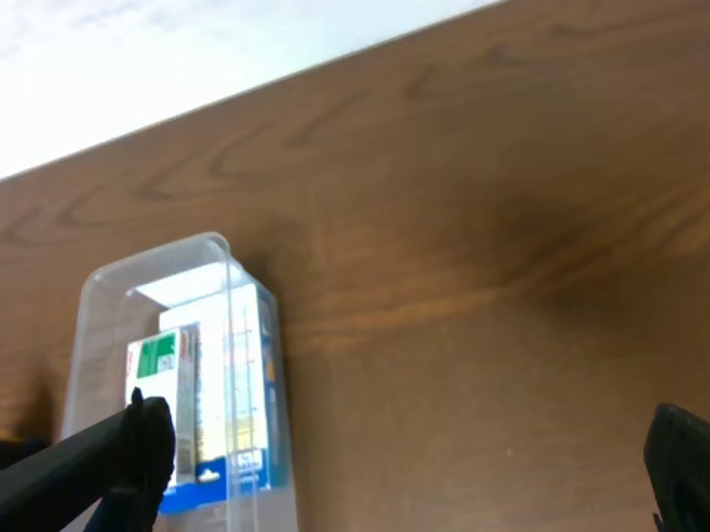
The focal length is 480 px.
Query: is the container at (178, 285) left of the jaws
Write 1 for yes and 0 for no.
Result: 1
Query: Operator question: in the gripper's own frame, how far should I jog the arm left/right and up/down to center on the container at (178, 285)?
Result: Go 20.6 centimetres left and 12.3 centimetres down.
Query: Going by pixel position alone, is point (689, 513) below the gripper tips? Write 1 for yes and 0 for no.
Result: 1.
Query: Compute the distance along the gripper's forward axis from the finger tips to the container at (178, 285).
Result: Something like 30.4 centimetres.
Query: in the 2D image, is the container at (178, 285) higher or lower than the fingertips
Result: In the 2D image, the container at (178, 285) appears higher than the fingertips.
